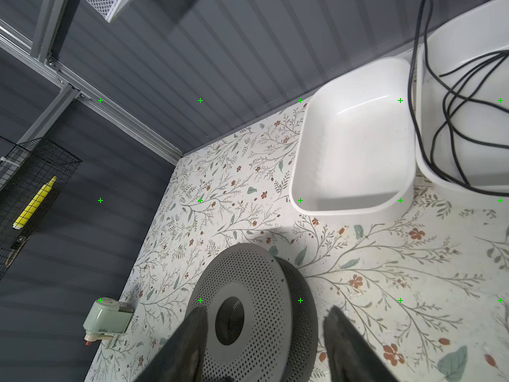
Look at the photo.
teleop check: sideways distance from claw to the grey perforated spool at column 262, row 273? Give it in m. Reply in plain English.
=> From here, 0.003 metres to the left.
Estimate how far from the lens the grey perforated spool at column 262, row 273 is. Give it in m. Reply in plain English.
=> About 0.298 metres.
